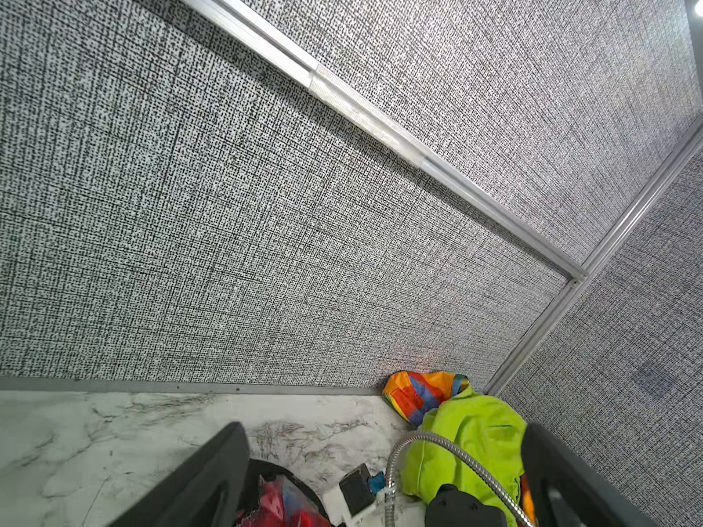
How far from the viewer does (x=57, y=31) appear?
0.306 metres

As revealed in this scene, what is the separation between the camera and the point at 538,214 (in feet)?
2.090

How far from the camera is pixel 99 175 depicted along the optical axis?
1.204 feet

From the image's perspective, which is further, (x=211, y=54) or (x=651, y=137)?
(x=651, y=137)

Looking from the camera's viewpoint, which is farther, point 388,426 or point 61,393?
point 388,426

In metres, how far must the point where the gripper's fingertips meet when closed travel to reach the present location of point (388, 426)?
0.590

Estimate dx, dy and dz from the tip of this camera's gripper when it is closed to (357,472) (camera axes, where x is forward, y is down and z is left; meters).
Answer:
(0.217, 0.155, 0.001)

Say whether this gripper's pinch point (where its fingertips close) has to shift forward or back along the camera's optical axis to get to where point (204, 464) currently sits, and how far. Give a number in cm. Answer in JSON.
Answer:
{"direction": "back", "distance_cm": 1.7}

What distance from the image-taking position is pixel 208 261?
1.491ft

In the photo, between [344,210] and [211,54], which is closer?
[211,54]

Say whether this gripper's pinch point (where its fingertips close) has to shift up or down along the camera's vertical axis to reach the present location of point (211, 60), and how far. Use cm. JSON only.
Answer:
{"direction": "up", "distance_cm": 26.0}

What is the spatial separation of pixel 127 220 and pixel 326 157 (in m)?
0.262

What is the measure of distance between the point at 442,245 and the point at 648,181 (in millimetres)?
648

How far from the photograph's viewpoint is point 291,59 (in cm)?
32.9

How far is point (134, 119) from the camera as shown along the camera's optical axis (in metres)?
0.352

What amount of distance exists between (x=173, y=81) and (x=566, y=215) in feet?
2.597

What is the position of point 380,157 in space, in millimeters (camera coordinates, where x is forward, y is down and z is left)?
(459, -155, -48)

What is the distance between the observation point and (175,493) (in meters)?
0.067

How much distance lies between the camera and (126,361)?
46.9 centimetres

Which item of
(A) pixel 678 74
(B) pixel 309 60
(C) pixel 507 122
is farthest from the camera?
(A) pixel 678 74

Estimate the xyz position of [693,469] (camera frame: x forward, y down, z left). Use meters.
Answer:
(0.564, 0.425, -0.752)

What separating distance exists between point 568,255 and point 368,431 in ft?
2.214

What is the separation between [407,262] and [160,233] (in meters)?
0.402

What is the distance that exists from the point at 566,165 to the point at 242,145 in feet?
2.082

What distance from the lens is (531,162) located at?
55.8cm

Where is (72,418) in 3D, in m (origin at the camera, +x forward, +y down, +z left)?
(0.393, 0.177, 0.338)

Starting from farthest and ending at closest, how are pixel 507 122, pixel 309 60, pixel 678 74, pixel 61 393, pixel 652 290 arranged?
pixel 652 290 → pixel 678 74 → pixel 507 122 → pixel 61 393 → pixel 309 60
